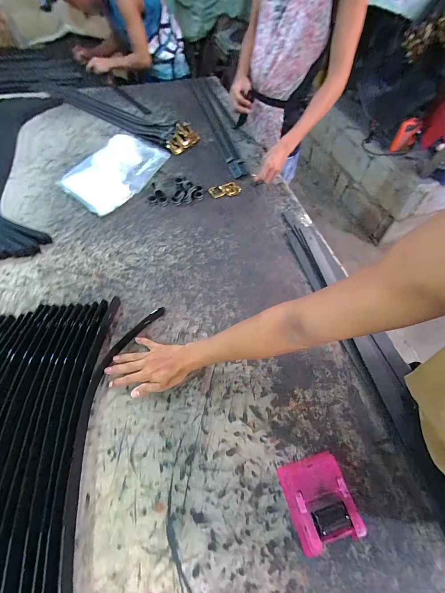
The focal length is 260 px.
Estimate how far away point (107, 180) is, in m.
0.83
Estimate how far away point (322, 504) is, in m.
0.40
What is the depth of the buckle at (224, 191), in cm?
89.4
